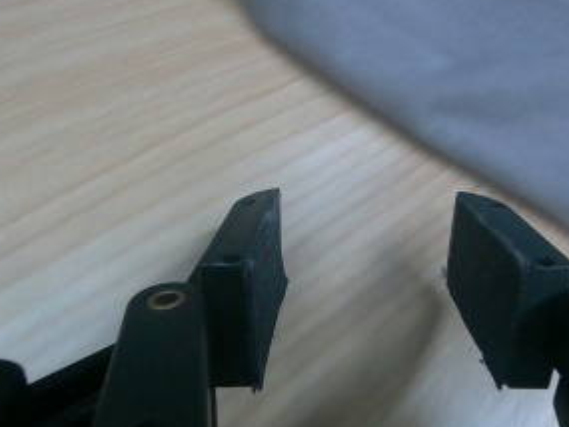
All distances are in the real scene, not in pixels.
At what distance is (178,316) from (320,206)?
0.210 ft

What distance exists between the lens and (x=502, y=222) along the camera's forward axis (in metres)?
0.078

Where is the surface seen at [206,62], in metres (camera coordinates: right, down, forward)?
(-0.025, -0.050, 0.146)

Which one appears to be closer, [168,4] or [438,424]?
[438,424]

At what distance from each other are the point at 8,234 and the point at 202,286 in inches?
2.69

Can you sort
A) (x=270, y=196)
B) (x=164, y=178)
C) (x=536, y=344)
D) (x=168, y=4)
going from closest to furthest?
1. (x=536, y=344)
2. (x=270, y=196)
3. (x=164, y=178)
4. (x=168, y=4)

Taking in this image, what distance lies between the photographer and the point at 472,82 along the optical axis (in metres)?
0.145

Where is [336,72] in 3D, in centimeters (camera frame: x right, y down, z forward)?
(1.8, -4.7, 14.5)

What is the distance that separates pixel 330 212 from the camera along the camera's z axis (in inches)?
4.74

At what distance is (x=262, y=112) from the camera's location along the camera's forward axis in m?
0.137

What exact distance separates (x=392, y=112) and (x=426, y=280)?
0.057 m

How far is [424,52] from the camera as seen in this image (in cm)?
15.2

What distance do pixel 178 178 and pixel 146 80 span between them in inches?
1.54

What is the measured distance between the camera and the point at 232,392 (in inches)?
3.78

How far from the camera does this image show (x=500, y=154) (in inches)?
5.00

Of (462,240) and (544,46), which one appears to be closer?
(462,240)

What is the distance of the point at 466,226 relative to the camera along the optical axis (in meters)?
0.085

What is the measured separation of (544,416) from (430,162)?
0.074 meters

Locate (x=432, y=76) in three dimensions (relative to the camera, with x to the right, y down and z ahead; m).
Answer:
(0.051, -0.047, 0.143)

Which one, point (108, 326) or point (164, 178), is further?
point (164, 178)

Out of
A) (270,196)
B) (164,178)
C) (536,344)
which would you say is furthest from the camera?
(164,178)

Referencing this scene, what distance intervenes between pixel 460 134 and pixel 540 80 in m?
0.049

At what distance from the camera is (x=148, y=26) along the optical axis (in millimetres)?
153
